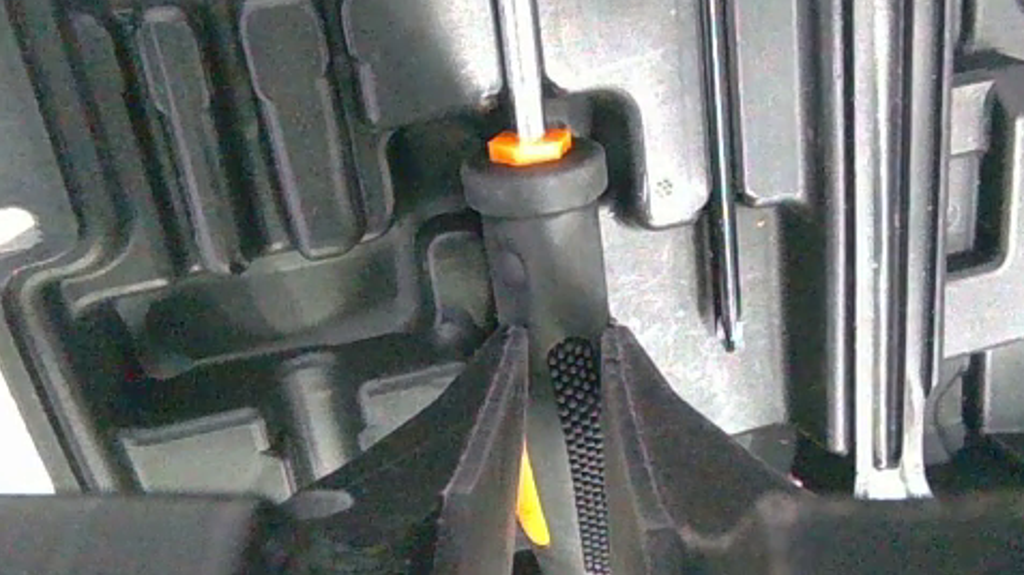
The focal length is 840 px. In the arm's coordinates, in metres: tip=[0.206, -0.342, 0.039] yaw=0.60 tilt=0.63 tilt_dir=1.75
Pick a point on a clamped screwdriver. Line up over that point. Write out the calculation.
Clamped screwdriver: at (539, 183)
Going straight down, the gripper lands at: (559, 343)
Offset right in the picture ≈ -0.005 m
Offset up in the picture ≈ 0.031 m
Picture right, in the arm's axes = (cos(yaw), sin(yaw)) = (cos(0.60), sin(0.60)) = (0.825, 0.565)
Picture up, in the arm's axes = (-sin(yaw), cos(yaw)) = (-0.565, 0.825)
Move = offset right × picture right + offset up × picture up = -0.005 × (0.825, 0.565) + 0.031 × (-0.565, 0.825) = (-0.022, 0.023) m
New position = tip + move = (0.206, -0.342) + (-0.022, 0.023) = (0.184, -0.319) m
Distance to move = √((-0.022)² + 0.023²) = 0.032 m
Lined up before moving (within 0.02 m)? 0.032 ≥ 0.02, so no
